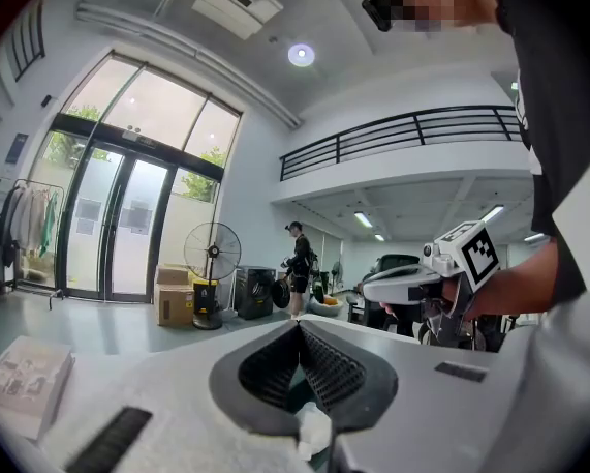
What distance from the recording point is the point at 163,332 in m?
1.400

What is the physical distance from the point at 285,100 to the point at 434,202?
496.2cm

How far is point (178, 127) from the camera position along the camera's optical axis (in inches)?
92.47

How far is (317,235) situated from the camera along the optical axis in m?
5.685

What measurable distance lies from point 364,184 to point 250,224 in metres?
2.454

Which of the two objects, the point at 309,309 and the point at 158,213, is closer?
the point at 158,213

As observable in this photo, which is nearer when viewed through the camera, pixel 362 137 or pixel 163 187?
pixel 163 187

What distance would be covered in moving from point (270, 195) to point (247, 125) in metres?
1.879

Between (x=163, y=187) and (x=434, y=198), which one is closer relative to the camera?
(x=163, y=187)

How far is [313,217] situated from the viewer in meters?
5.299

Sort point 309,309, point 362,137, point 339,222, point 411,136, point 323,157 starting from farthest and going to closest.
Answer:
1. point 339,222
2. point 309,309
3. point 323,157
4. point 362,137
5. point 411,136

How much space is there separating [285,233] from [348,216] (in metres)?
2.245

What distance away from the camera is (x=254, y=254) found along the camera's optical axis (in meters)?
3.470

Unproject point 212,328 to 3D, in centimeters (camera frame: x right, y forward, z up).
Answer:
(-116.2, 182.9, -127.7)

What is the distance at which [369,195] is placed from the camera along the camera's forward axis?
334.0cm

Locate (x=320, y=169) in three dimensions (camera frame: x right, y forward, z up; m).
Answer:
(0.526, 3.056, 1.386)

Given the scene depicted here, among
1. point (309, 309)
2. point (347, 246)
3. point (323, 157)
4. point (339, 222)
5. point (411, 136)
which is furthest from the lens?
point (347, 246)

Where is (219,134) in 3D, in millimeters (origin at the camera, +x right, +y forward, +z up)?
(-1758, 3103, 2411)

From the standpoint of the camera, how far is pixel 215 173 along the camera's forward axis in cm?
301.5

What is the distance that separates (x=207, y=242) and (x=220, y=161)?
6.467ft

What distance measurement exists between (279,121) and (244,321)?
16.788ft

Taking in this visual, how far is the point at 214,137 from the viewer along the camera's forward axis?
3008 mm

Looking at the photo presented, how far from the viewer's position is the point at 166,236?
2332mm
